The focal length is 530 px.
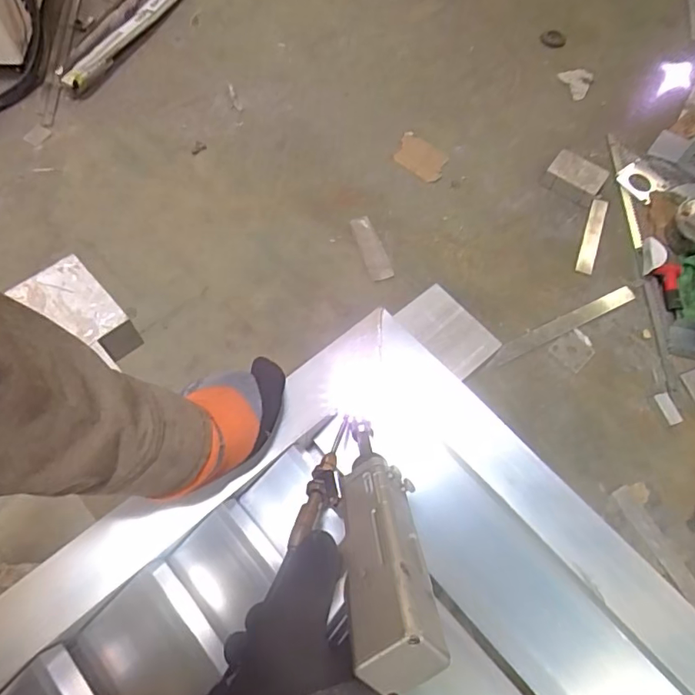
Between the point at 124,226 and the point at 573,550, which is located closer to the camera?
the point at 573,550

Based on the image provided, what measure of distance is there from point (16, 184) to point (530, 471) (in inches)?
66.61

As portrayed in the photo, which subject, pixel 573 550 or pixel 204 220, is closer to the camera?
pixel 573 550

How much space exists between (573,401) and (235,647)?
123.4 cm

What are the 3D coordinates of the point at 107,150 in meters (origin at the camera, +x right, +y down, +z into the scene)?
(-0.744, -0.610, 1.626)

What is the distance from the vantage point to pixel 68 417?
0.947 feet

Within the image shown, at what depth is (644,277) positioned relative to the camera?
4.894 ft

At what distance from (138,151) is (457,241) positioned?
1018mm

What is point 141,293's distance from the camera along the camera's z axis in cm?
145.8

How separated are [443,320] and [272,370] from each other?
7.83 inches

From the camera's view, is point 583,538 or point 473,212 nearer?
point 583,538

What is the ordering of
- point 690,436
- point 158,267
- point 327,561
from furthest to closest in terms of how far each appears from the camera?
point 158,267 → point 690,436 → point 327,561

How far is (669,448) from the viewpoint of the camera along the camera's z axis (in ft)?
4.252

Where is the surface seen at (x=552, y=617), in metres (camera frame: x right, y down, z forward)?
(0.157, 0.207, 0.403)

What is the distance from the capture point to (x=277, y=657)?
0.281 metres

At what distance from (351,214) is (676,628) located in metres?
1.338

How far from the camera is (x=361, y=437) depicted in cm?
41.0

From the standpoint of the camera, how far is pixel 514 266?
1.524 m

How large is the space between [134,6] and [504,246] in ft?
4.953

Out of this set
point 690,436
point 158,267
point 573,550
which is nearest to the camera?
point 573,550

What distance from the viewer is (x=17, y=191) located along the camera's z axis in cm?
152.3

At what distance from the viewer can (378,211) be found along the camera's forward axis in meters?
1.562

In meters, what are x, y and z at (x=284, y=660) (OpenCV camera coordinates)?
(-0.034, 0.166, 0.278)
